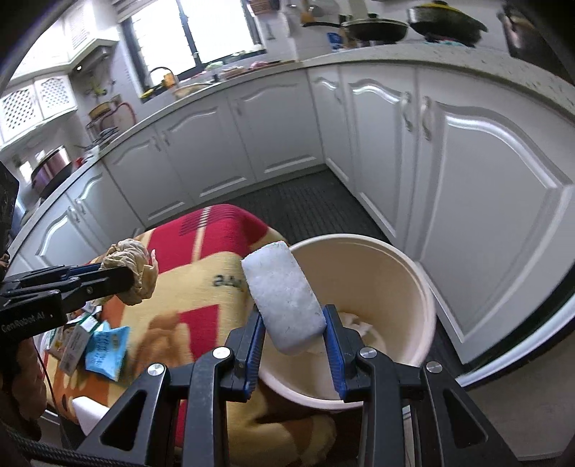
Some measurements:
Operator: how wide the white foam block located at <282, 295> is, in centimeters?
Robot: about 2.9 centimeters
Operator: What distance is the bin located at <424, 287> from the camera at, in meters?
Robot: about 0.259 meters
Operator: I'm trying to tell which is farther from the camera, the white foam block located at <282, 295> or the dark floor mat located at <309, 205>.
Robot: the dark floor mat
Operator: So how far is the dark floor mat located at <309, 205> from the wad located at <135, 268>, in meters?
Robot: about 1.121 meters
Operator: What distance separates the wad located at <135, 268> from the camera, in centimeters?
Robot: about 13.5 centimeters
